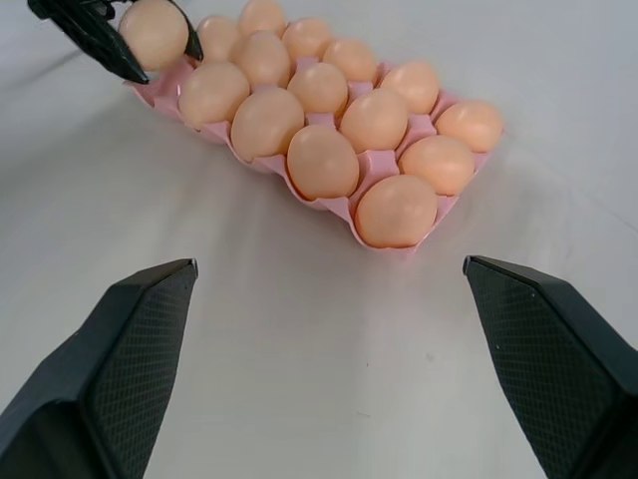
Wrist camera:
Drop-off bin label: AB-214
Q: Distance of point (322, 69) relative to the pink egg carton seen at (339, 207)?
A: Roughly 3.6 inches
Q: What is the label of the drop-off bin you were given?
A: AB-214
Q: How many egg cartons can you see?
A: There is one egg carton.
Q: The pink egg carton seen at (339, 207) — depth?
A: Roughly 7.6 inches
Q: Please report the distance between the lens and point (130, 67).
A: Roughly 8.4 inches
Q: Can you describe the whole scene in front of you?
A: A pink carton filled with pale peach-coloured eggs sits on a plain whitish surface. At the upper left, a black gripper is holding an egg at the end of the carton. Two dark gripper fingers with textured inner faces reach in from the lower left and lower right.
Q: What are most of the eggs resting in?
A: A pink carton
